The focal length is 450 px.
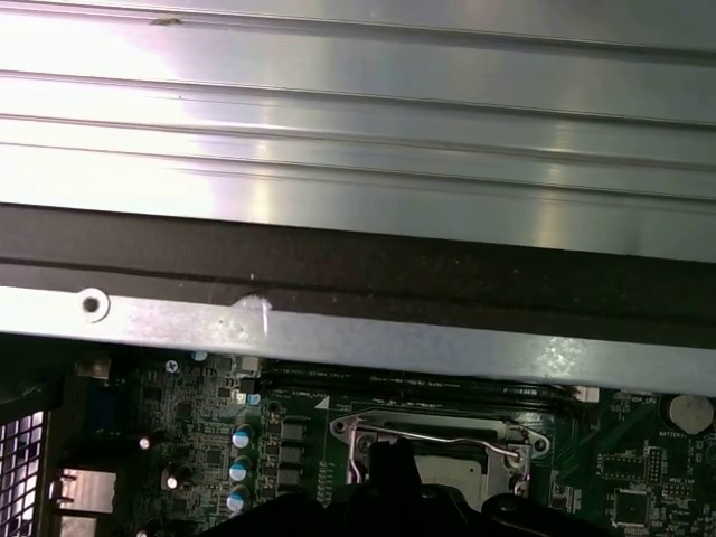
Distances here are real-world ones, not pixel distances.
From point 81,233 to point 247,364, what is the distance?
138 millimetres

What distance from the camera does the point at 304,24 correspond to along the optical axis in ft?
0.788

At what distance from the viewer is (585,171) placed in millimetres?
238

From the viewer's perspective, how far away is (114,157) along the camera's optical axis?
24.4cm

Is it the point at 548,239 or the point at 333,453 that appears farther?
the point at 548,239

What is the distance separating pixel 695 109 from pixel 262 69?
9.25 inches

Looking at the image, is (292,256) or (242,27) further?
(242,27)

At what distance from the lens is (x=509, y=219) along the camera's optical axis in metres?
0.239

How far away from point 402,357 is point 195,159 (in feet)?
0.725

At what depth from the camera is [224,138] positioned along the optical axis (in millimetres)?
244

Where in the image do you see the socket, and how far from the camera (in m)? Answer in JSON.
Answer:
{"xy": [436, 448], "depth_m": 0.203}

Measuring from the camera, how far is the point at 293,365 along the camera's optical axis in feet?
0.681

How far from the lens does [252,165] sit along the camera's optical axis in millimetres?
245

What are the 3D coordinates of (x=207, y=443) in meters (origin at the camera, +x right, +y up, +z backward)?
(-0.071, -0.080, -0.209)

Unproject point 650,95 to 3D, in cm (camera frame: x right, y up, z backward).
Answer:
(15.9, 9.7, -23.6)

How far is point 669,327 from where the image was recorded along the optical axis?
6.1 cm

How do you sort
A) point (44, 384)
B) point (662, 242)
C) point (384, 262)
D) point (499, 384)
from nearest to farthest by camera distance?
point (384, 262) → point (44, 384) → point (499, 384) → point (662, 242)

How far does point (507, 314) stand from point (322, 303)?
2.6 centimetres
